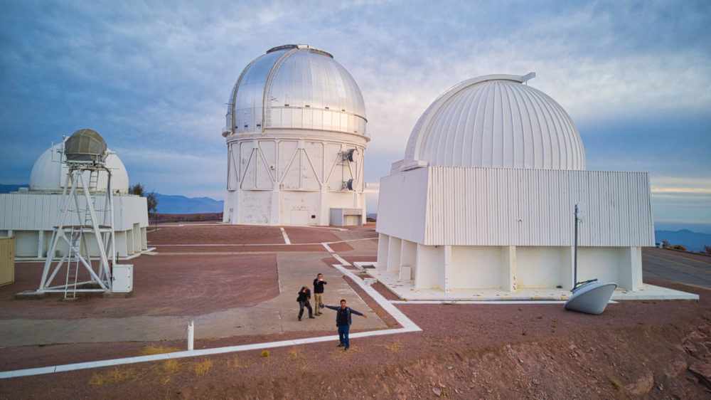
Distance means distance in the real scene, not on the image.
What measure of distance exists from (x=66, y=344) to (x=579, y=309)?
17051 mm

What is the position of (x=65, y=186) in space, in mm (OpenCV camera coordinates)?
(-12426, -595, 16750)

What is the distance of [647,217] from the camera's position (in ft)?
60.4

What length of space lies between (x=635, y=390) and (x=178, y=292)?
17488mm

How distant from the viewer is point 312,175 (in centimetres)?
4841

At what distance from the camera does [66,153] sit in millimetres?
16359

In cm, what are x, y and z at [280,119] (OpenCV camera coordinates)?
(-905, -965, 4712)

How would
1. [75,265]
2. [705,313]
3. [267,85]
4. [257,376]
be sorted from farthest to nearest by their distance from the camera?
[267,85]
[75,265]
[705,313]
[257,376]

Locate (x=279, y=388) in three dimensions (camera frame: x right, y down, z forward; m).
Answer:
(-1.77, 4.38, 9.05)

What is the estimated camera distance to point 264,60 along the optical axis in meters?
50.2

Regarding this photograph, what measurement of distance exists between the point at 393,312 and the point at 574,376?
6.07 metres

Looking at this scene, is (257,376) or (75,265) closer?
(257,376)

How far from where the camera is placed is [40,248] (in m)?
25.9

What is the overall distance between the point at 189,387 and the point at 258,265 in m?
16.3

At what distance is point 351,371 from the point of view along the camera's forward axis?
31.8ft

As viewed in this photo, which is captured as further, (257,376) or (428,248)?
(428,248)

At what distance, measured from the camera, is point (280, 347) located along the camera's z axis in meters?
10.9

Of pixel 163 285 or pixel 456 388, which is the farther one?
pixel 163 285

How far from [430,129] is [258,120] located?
3147 cm

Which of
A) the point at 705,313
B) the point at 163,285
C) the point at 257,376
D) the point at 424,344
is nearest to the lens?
the point at 257,376

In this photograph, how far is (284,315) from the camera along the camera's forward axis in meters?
14.1

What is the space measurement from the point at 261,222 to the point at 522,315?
37.4 m

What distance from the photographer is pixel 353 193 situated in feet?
169
